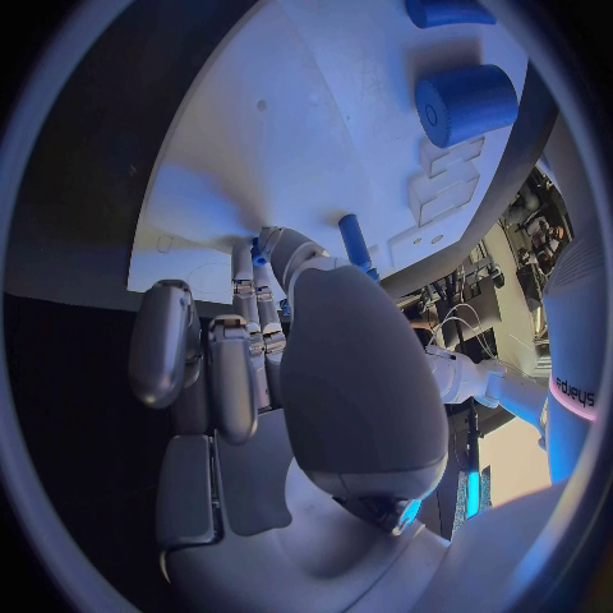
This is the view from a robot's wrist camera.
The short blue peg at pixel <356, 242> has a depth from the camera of 0.121 metres.
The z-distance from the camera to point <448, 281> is 0.673 metres.
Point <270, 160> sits 0.082 metres from the camera.
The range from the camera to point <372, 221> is 0.158 metres.
